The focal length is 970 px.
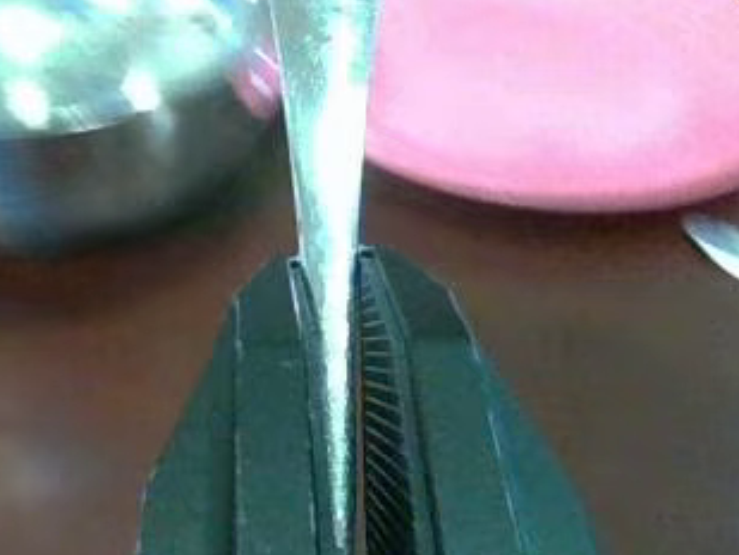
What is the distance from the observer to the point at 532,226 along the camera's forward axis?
301 millimetres

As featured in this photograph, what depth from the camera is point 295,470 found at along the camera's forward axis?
0.07 meters

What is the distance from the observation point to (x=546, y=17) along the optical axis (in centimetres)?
39.6

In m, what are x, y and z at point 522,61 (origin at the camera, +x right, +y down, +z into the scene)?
(0.057, -0.082, 0.371)

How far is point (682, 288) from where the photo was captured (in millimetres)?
287

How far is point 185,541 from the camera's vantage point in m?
0.07

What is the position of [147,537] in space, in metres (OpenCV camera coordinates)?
(-0.017, 0.019, 0.072)

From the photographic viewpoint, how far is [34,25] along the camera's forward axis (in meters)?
0.30

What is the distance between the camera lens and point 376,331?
0.09 metres

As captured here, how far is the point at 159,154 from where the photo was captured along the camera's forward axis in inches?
9.52

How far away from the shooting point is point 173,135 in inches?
9.44

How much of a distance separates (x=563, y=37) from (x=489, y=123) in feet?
0.25

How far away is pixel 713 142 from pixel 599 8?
10.1 cm

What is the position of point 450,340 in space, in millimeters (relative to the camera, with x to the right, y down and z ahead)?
(7, 5, 88)
